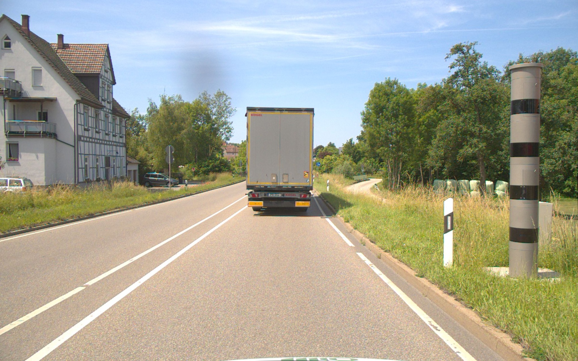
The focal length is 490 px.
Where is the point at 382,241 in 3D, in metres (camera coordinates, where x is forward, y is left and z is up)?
(9.98, -1.83, -1.26)

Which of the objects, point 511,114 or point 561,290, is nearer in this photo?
point 561,290

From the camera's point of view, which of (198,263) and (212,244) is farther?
(212,244)

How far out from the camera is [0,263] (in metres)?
8.38

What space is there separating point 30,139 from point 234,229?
31.7 meters

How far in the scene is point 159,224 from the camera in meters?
15.1

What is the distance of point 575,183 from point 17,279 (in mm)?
66125

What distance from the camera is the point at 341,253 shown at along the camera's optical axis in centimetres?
984

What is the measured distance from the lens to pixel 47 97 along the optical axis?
40.9 meters

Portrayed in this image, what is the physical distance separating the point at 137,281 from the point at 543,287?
210 inches

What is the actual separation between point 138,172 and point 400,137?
34.0 metres

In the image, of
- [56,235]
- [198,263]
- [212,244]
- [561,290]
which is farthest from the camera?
[56,235]

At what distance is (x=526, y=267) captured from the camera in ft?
22.5

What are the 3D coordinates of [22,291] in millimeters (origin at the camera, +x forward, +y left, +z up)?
(6352, 3540, -1426)

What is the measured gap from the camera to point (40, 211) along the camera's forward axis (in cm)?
1607

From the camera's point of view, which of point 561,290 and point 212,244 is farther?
point 212,244

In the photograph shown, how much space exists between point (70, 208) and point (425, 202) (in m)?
12.2

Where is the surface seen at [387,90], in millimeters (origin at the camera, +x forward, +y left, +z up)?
(57104, -11038, 9753)

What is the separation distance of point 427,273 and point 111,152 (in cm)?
4929

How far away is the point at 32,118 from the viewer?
40.8m

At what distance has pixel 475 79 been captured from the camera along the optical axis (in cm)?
4541

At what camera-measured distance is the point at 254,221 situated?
16.5 m

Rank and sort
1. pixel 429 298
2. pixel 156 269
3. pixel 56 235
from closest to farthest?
pixel 429 298 → pixel 156 269 → pixel 56 235
